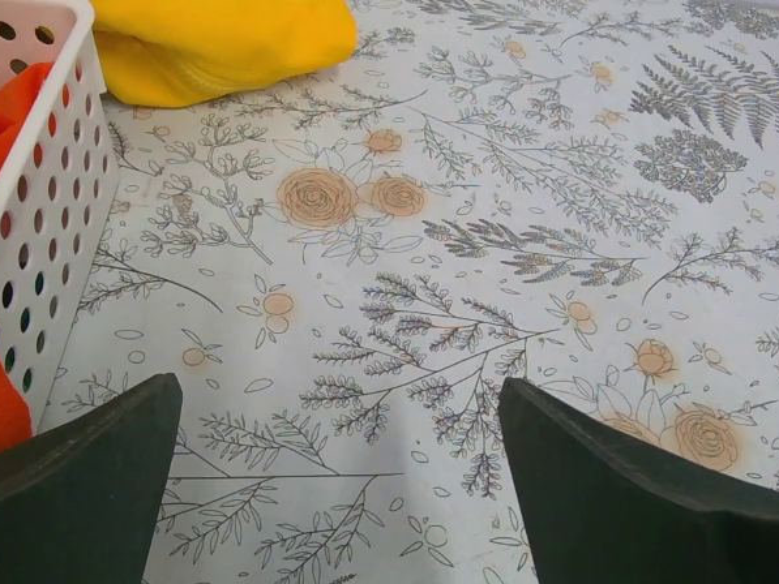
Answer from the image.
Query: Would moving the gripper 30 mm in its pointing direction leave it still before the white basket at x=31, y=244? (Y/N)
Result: Y
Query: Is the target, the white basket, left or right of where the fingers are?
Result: left
